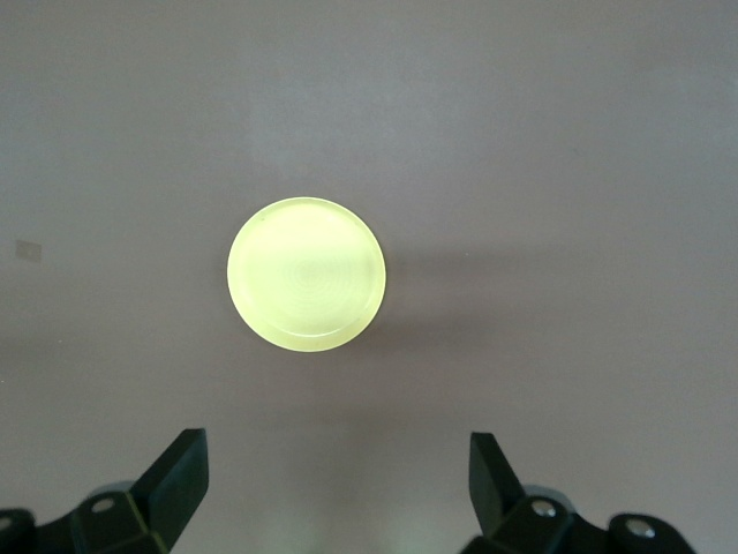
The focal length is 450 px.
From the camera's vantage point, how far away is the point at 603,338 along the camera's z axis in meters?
0.553

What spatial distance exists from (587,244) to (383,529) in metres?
0.466

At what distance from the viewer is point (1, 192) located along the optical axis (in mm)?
515

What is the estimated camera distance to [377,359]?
1.844 ft

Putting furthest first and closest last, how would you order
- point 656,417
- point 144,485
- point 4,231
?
point 656,417
point 4,231
point 144,485

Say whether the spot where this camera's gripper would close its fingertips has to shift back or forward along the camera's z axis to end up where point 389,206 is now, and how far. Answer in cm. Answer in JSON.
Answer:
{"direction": "forward", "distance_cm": 35.5}

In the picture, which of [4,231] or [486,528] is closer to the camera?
[486,528]

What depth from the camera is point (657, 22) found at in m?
0.474

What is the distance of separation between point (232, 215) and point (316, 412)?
27.0cm

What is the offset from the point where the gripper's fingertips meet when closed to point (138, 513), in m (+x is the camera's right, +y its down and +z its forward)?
(-0.047, -0.001, -0.054)

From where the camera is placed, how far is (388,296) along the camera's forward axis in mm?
544

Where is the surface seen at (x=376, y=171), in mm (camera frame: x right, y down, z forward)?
(5, -122, 510)

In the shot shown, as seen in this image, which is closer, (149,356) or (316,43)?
(316,43)

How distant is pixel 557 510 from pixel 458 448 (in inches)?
20.49

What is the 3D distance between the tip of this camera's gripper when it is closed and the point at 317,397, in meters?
0.424

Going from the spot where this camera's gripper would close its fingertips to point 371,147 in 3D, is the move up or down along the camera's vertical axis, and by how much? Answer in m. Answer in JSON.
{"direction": "up", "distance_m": 0.208}

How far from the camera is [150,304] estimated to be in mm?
544

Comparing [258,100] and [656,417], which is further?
[656,417]

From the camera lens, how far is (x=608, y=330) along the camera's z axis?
1.804ft

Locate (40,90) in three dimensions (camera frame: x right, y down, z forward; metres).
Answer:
(-0.367, -0.209, 0.491)

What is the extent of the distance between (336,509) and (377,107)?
52.2cm

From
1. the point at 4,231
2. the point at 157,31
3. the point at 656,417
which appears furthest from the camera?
the point at 656,417

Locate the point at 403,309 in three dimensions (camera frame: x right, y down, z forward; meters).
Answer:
(0.038, 0.038, 0.548)

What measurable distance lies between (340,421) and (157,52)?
1.588 feet

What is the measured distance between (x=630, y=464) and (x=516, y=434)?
6.36 inches

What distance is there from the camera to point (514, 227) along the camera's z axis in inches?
20.62

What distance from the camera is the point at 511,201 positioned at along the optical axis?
51.7 cm
